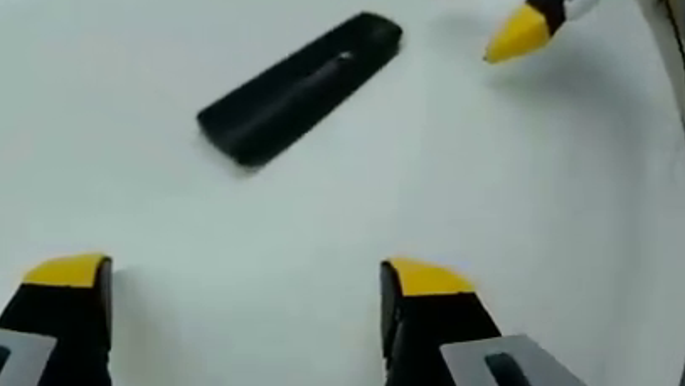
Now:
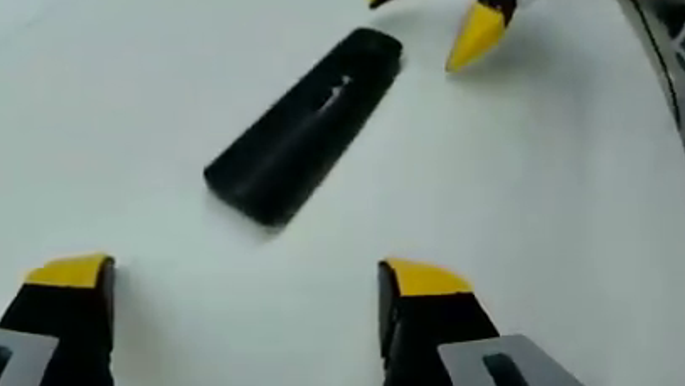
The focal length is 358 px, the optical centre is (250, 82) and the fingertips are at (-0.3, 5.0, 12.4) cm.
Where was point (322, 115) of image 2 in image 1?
[313, 82]
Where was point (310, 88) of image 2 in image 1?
[307, 58]
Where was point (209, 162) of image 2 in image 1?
[203, 112]
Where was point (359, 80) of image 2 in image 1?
[356, 56]
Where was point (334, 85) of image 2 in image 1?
[330, 57]
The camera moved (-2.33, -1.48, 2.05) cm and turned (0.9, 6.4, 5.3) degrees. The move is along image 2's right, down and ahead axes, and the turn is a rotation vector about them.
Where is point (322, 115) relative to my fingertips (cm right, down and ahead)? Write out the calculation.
Match in image 1: (313, 82)
Lens distortion: small
With the camera's turn undone = (313, 82) rotated by (-0.9, -6.4, -5.3) degrees = (272, 84)
Parallax in x = 272 − 322 = -50 px
Pixels from centre = 272 − 250 = 22 px
Depth = (focal length × move right − pixels from centre × move ahead) ÷ parallax = (358 × (-2.33) − 22 × 2.05) ÷ (-50) = (-834.14 − 45.1) ÷ (-50) = -879.24 ÷ (-50) = 17.6 cm
Right of the camera = (x − centre x) × depth ÷ focal length = (322 − 250) × 17.6 ÷ 358 = 3.5 cm
Down from the camera = (y − centre y) × depth ÷ focal length = (115 − 82) × 17.6 ÷ 358 = 1.6 cm
From the fingertips = (right, down, depth) − fingertips = (3.5, 1.6, 17.6) − (-0.3, 5.0, 12.4) = (3.8, -3.4, 5.2) cm
Would closing now pinch that exact spot? no
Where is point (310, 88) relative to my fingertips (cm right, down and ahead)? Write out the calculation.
Match in image 1: (307, 58)
Lens distortion: small
With the camera's turn undone = (307, 58) rotated by (-0.9, -6.4, -5.3) degrees = (264, 61)
Parallax in x = 264 − 310 = -46 px
Pixels from centre = 264 − 250 = 14 px
Depth = (focal length × move right − pixels from centre × move ahead) ÷ parallax = (358 × (-2.33) − 14 × 2.05) ÷ (-46) = (-834.14 − 28.7) ÷ (-46) = -862.84 ÷ (-46) = 18.8 cm
Right of the camera = (x − centre x) × depth ÷ focal length = (310 − 250) × 18.8 ÷ 358 = 3.2 cm
Down from the camera = (y − centre y) × depth ÷ focal length = (88 − 82) × 18.8 ÷ 358 = 0.3 cm
From the fingertips = (right, down, depth) − fingertips = (3.2, 0.3, 18.8) − (-0.3, 5.0, 12.4) = (3.5, -4.7, 6.4) cm
Would closing now pinch that exact spot? no
